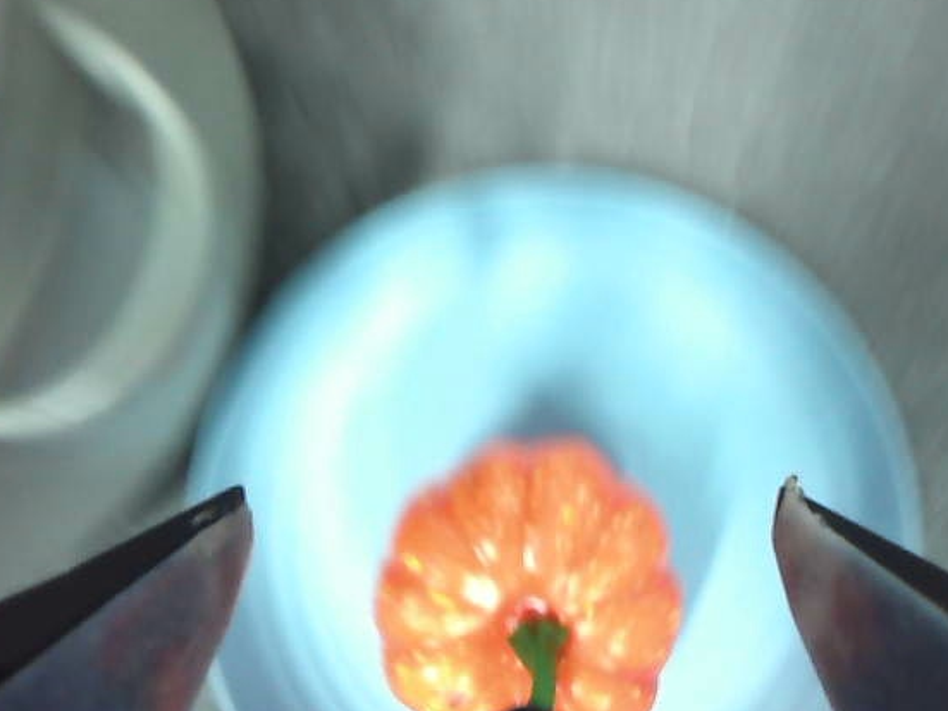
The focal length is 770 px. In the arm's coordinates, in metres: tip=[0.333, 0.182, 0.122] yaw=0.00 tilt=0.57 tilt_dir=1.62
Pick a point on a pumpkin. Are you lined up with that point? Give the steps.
Pumpkin: at (529, 587)
Spot straight below the gripper: (519, 508)
Gap right in the image: about 0.002 m
Gap up in the image: about -0.018 m
Image right, in the arm's axes = (cos(yaw), sin(yaw)) = (cos(0.00), sin(0.00)) = (1.000, 0.000)
Image up, in the arm's axes = (-sin(yaw), cos(yaw)) = (0.000, 1.000)
Move = gap right * image right + gap up * image up = 0.002 * (1.000, 0.000) + (-0.018) * (0.000, 1.000) = (0.002, -0.018) m
New position = tip + move = (0.333, 0.182) + (0.002, -0.018) = (0.335, 0.164) m
Distance to move = sqrt(0.002^2 + (-0.018)^2) = 0.018 m
Lined up (within 0.02 m)? 0.018 < 0.02, so yes
